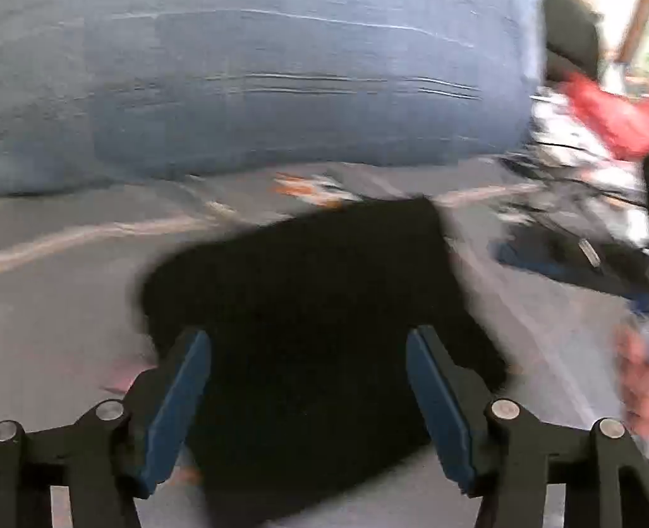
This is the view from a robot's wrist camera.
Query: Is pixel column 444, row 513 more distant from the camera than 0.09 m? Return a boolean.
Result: true
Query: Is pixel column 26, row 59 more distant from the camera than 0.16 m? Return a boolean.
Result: true
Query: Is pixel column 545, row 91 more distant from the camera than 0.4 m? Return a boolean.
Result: true
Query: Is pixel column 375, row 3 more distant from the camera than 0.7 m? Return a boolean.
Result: false
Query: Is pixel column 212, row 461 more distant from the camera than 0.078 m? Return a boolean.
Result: true
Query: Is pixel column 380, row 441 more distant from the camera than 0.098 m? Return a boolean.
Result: true
